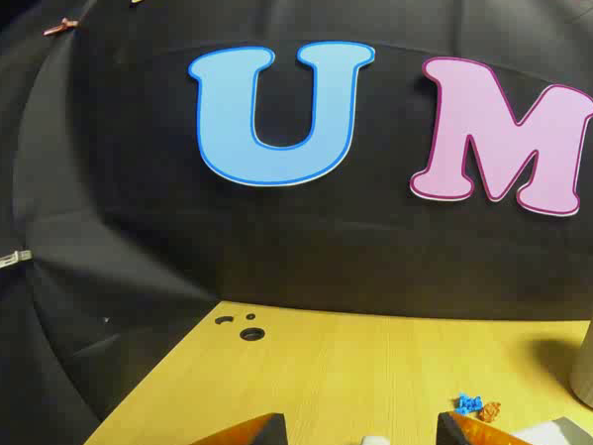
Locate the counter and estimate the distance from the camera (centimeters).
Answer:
(319, 379), 45.9 centimeters

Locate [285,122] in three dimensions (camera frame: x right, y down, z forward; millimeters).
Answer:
(-26, -205, 548)

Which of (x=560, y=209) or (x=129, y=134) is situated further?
(x=129, y=134)

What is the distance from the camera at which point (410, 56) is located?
1.525 ft

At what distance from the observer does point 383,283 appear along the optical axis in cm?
61.8

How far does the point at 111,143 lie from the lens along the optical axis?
65.5cm

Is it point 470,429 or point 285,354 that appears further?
point 285,354

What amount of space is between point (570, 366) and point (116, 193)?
1089 millimetres

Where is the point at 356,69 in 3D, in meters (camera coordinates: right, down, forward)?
(0.088, -0.307, 0.491)

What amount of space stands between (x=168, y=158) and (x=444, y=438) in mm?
690

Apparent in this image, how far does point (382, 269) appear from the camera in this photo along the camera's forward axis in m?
0.608

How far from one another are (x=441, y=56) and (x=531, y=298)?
0.605 metres

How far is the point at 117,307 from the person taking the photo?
2.216ft

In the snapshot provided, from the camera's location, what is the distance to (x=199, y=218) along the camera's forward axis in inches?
26.27

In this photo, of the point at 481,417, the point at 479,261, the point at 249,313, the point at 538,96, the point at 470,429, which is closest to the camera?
the point at 470,429

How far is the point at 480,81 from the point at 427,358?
585mm

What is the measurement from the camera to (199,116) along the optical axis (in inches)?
22.80

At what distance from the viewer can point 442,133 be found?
0.487 metres
